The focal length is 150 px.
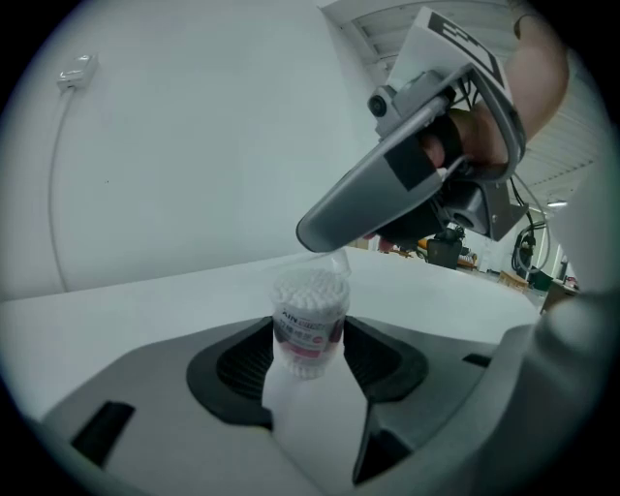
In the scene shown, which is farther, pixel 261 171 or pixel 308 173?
pixel 308 173

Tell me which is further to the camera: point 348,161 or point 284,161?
point 348,161

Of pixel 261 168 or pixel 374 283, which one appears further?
pixel 261 168

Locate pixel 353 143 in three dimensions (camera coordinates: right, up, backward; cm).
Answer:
(27.3, 65.9, -78.8)

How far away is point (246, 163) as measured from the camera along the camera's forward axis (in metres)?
0.369

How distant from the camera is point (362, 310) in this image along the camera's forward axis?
0.641ft

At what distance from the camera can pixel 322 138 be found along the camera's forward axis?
0.572 metres

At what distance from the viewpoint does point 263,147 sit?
0.391 metres

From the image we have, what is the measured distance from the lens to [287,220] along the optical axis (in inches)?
21.02

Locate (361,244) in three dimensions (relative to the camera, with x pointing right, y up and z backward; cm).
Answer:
(42.3, 2.8, -114.8)

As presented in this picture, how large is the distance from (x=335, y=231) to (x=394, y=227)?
50mm

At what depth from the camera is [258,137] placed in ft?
1.209

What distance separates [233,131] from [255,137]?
0.224ft

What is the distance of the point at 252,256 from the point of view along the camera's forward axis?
449 mm

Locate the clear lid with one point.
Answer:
(335, 261)

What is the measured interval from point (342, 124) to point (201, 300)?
0.972 m

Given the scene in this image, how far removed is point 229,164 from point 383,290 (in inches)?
18.66

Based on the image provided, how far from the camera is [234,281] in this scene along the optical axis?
0.242 m

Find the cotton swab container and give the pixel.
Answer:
[311,302]
